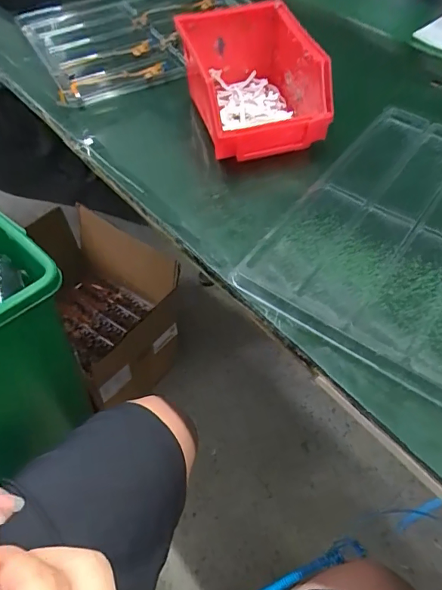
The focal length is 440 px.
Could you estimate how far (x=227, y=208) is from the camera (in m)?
0.376

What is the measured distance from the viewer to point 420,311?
1.017 feet

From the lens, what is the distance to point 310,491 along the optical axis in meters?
0.925

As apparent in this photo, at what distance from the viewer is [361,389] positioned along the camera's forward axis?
0.277 meters

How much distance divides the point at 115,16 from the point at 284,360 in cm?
80.8

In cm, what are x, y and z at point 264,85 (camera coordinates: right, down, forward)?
(4.7, -22.3, 48.5)

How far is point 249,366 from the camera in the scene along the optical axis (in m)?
1.109

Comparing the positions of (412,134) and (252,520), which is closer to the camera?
(412,134)

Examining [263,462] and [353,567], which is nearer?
[353,567]

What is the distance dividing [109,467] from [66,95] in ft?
1.294

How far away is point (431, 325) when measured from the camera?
30.2 centimetres

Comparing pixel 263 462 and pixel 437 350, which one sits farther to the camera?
pixel 263 462

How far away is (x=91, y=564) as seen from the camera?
16.1 cm

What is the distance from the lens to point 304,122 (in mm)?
393

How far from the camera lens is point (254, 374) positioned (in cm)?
110.0

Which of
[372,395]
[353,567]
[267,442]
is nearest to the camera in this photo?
[372,395]

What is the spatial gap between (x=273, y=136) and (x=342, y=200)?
0.082 m

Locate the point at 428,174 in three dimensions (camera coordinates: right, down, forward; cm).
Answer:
(18.8, -10.9, 40.6)

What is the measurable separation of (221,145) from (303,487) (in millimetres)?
793

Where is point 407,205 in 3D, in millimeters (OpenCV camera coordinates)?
(159, -76, 380)

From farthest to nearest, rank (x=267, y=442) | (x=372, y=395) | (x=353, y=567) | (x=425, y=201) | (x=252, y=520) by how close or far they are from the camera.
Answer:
(x=267, y=442) → (x=252, y=520) → (x=353, y=567) → (x=425, y=201) → (x=372, y=395)

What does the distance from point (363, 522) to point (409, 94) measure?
31.11 inches

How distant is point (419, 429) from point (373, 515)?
75.1 cm
